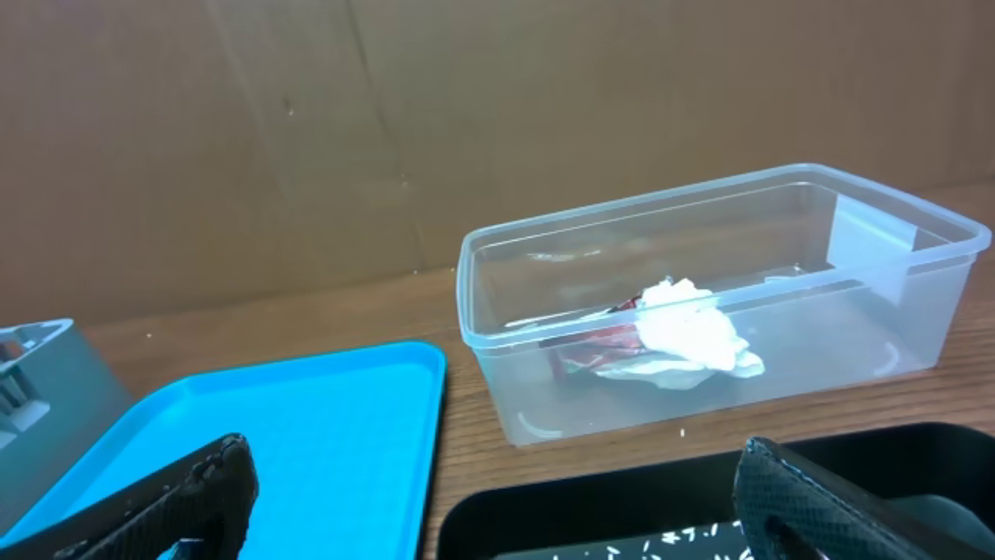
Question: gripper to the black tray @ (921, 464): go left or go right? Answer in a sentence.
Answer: To bring the tool in line with the black tray @ (921, 464), nudge it right.

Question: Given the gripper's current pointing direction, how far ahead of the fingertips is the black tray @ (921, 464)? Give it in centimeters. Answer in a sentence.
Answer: Looking down the gripper's axis, the fingertips are behind the black tray @ (921, 464) by 12.0 cm.

